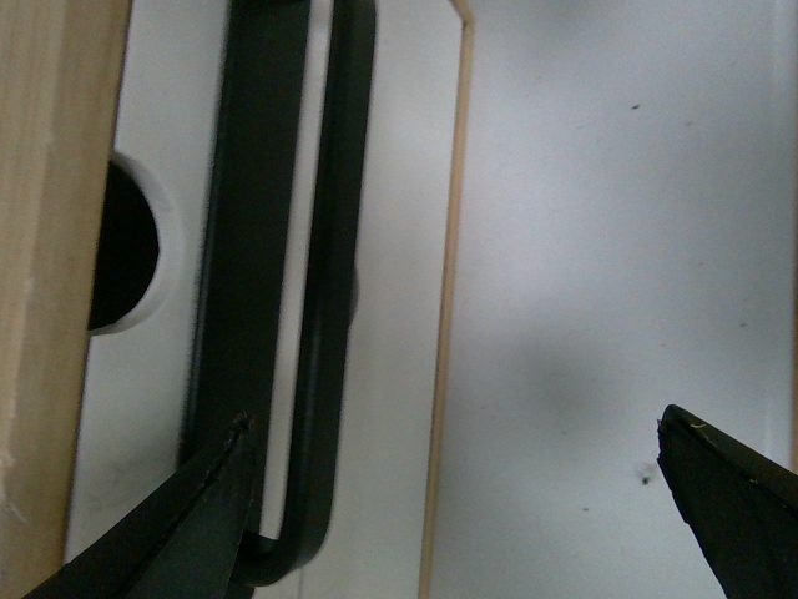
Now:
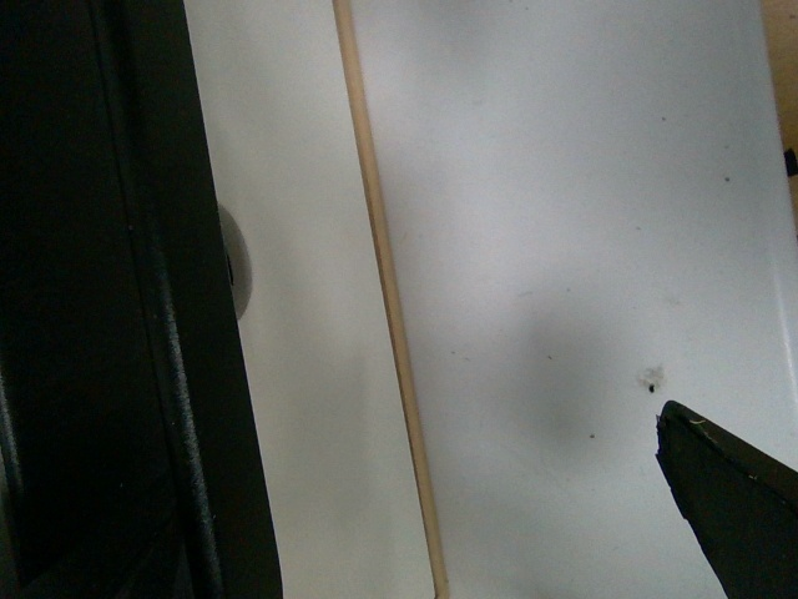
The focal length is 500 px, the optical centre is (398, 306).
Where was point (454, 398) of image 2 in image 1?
[475, 451]
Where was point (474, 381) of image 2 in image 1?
[496, 439]
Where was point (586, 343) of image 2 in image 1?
[602, 430]
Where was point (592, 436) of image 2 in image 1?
[586, 509]
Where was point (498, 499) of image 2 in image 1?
[494, 550]
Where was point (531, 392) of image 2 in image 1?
[545, 461]
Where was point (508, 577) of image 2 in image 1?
out of view
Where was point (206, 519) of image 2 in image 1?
on the gripper
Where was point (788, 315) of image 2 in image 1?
[780, 446]
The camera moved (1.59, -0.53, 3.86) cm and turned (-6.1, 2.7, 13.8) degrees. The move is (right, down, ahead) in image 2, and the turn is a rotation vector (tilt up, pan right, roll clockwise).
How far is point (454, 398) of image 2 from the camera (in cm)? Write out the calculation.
Match in image 1: (475, 451)
Lens distortion: small
With the camera's turn undone = (475, 451) rotated by (6.1, -2.7, -13.8) degrees = (475, 376)
Shift in y = 376 - 398 = -22 px
Pixels from centre = 376 - 306 = 70 px
Depth = (focal length × move down - pixels from centre × move ahead) / shift = (500 × (-0.53) - 70 × 3.86) / (-22) = (-265 - 270.2) / (-22) = -535.2 / (-22) = 24.3 cm
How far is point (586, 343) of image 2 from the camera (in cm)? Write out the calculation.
Match in image 1: (602, 430)
Lens distortion: small
With the camera's turn undone = (602, 430) rotated by (6.1, -2.7, -13.8) degrees = (589, 326)
Shift in y = 326 - 343 = -17 px
Pixels from centre = 326 - 306 = 20 px
Depth = (focal length × move down - pixels from centre × move ahead) / shift = (500 × (-0.53) - 20 × 3.86) / (-17) = (-265 - 77.2) / (-17) = -342.2 / (-17) = 20.1 cm
